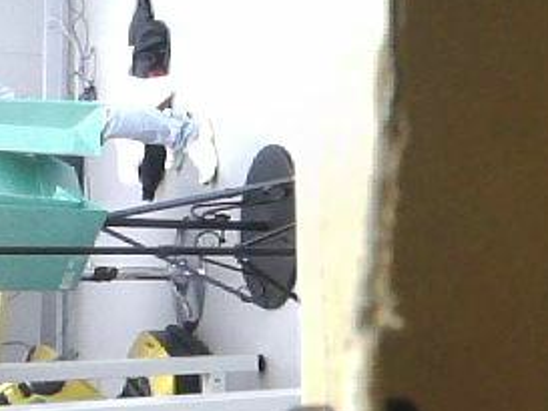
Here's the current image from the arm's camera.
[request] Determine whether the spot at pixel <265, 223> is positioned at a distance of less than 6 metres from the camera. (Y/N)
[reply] Y.
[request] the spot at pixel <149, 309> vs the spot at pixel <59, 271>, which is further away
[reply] spot at pixel <149, 309>
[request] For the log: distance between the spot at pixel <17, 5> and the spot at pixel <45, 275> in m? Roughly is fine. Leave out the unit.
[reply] 2.1
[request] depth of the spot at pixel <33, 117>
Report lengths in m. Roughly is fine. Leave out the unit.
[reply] 2.3
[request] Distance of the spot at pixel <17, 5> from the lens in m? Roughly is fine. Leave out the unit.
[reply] 4.0
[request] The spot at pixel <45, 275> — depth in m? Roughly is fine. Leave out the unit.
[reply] 2.2
